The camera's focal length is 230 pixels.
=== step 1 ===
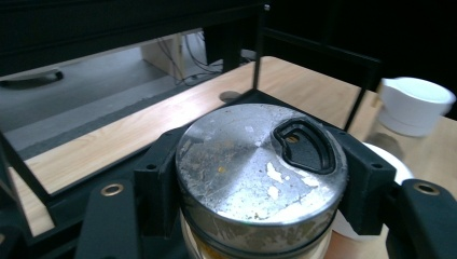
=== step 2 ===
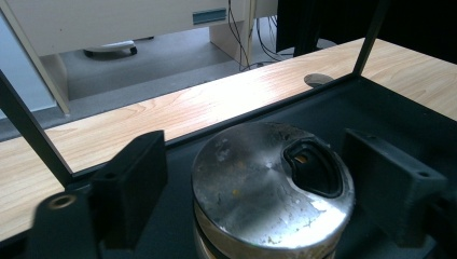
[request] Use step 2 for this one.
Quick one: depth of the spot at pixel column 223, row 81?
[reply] 376 millimetres from the camera.
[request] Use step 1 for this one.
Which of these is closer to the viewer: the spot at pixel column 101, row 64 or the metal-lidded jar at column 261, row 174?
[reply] The closer one is the metal-lidded jar at column 261, row 174.
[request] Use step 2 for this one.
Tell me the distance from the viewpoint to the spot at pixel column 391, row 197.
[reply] About 78 millimetres.
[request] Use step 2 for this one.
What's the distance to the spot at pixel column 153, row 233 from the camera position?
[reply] I'd estimate 184 millimetres.
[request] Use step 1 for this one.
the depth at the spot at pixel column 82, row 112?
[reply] The depth is 1531 millimetres.
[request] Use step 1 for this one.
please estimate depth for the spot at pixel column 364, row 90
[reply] It's 349 millimetres away.
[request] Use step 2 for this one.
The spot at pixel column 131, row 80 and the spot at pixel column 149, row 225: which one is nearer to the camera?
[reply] The spot at pixel column 149, row 225 is in front.
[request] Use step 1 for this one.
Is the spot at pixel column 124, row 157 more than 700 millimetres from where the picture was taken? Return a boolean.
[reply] false
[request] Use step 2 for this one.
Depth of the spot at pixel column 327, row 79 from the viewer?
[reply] That's 382 millimetres.
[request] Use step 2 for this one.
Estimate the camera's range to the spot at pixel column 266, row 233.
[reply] 65 millimetres.
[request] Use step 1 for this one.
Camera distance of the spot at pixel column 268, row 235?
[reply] About 61 millimetres from the camera.
